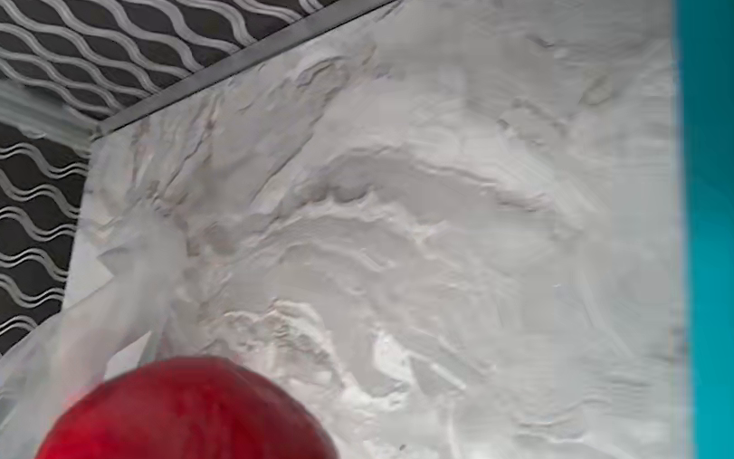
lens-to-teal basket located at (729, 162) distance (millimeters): 191
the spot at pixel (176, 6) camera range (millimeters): 516
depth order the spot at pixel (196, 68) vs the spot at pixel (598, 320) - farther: spot at pixel (196, 68)
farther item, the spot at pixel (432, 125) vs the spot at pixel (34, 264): spot at pixel (34, 264)
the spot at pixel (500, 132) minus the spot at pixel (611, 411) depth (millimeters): 63
